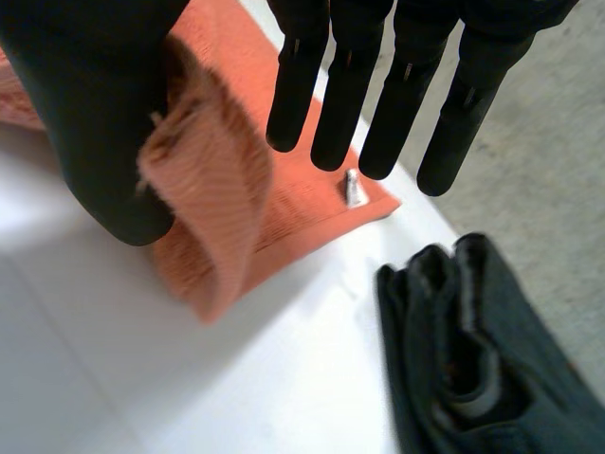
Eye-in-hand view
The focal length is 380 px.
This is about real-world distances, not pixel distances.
**I'm wondering how far the point at (x=504, y=426) is from the point at (x=493, y=281).**
approx 12.4 cm

**What is the depth value of the point at (x=565, y=125)?**
Estimated at 48.6 cm.

**Looking at this photo, is the point at (x=504, y=426) or the point at (x=493, y=281) farther from where the picture was taken?**
Looks like the point at (x=493, y=281).

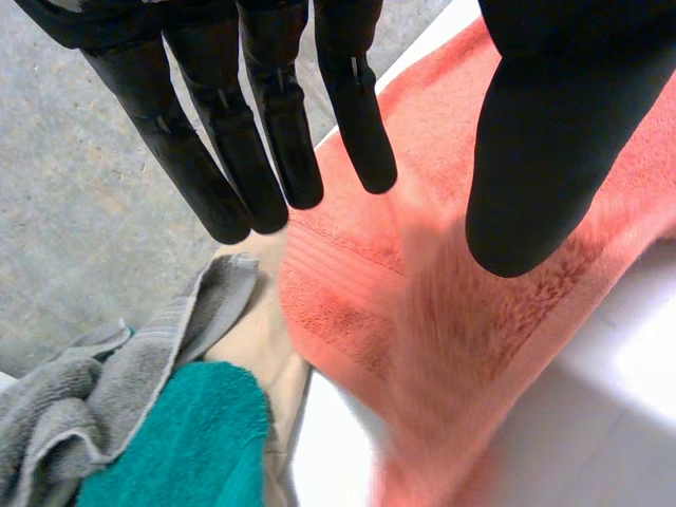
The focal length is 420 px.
**I'm wondering how far the point at (x=288, y=243) is from the point at (x=247, y=398).**
approx 13.2 cm

**What is the depth value of the point at (x=601, y=470)?**
Estimated at 13.8 cm.

**Looking at this photo, is the point at (x=428, y=34) or the point at (x=373, y=257) farther from where the picture was taken?**
Looks like the point at (x=428, y=34).

